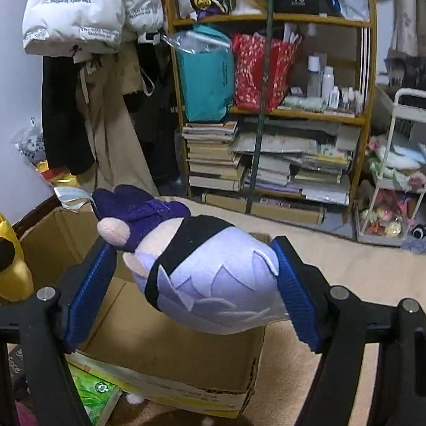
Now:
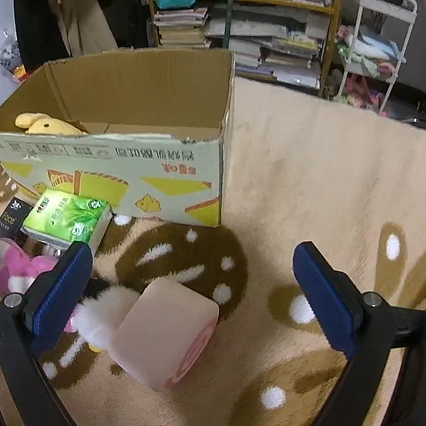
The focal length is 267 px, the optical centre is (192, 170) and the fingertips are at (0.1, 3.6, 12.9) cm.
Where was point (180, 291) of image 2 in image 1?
out of view
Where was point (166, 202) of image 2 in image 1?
[183, 404]
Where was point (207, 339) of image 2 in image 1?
out of view
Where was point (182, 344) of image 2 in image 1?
out of view
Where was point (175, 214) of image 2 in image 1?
[192, 409]
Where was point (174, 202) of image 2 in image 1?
[192, 406]
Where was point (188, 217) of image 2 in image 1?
[206, 412]
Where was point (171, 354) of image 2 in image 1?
out of view
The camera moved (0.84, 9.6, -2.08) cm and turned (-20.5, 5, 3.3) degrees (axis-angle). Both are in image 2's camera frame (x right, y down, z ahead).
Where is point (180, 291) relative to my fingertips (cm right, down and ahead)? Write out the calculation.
Match in image 1: out of view, so can't triangulate
Estimated depth ~ 17.7 cm
Right of the camera ~ -0.9 cm
Down from the camera ~ 8.6 cm
Offset = (right, down, depth) - fingertips = (-0.9, 8.6, 17.7) - (0.1, 3.6, 12.9) = (-1.0, 5.0, 4.8) cm
Between the fingers? no
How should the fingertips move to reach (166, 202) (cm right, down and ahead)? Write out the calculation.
Match in image 1: (183, 404)
Lens distortion: too large to triangulate
Estimated depth ~ 23.0 cm
Right of the camera = (x - centre x) * depth / focal length = (166 - 192) * 23.0 / 267 = -2.2 cm
Down from the camera = (y - centre y) * depth / focal length = (202 - 170) * 23.0 / 267 = 2.8 cm
Offset = (right, down, depth) - fingertips = (-2.2, 2.8, 23.0) - (0.1, 3.6, 12.9) = (-2.3, -0.8, 10.1) cm
Between the fingers? no
